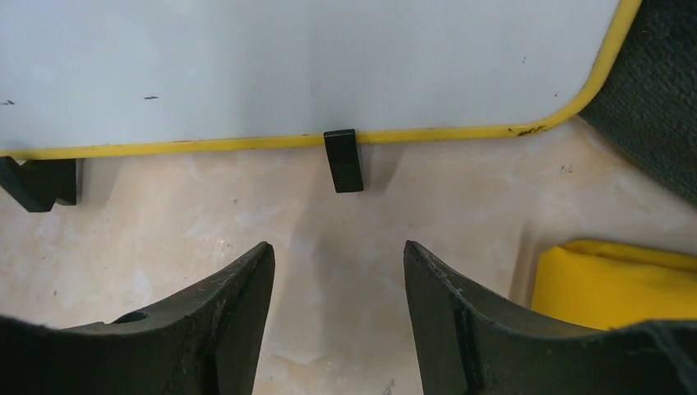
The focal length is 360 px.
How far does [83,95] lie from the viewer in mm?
143

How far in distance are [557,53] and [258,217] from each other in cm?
14.5

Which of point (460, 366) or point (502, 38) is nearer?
point (460, 366)

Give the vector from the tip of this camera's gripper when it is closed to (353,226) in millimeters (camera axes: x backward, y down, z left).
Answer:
(-26, -7, -6)

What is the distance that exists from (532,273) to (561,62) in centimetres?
9.1

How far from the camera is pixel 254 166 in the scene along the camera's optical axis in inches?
7.27

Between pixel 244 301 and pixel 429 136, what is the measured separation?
0.316 feet

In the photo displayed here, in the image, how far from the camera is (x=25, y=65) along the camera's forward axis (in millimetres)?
136

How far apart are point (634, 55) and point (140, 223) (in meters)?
0.23

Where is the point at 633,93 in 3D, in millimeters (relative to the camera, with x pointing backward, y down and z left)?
(-126, -38, -102)

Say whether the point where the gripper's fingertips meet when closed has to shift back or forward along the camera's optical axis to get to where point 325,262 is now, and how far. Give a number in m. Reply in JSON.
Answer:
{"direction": "forward", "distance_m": 0.025}

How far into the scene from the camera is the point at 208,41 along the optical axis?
125 mm

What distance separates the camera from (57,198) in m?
0.18

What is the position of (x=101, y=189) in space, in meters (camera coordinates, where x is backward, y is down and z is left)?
(-0.193, -0.006, 0.135)

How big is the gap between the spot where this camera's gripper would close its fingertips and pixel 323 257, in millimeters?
28

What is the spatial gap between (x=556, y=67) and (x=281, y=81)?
99mm

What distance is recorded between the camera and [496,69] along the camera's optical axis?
127 millimetres

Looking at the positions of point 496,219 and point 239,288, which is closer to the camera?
point 239,288

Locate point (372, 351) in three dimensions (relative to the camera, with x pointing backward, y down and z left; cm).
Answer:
(-16.5, 7.1, -1.1)

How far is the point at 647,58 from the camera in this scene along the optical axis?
0.380 ft

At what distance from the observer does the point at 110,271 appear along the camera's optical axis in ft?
0.61

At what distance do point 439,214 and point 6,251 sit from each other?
0.766 ft

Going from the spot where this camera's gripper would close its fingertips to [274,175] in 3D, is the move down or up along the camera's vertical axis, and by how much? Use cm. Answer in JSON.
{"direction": "up", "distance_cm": 3.3}

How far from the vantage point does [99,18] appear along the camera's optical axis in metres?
0.12

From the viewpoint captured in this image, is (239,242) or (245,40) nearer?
(245,40)

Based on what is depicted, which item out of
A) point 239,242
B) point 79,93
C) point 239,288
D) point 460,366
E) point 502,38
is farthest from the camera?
point 239,242

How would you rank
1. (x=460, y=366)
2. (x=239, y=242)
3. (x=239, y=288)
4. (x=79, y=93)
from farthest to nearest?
(x=239, y=242)
(x=79, y=93)
(x=239, y=288)
(x=460, y=366)
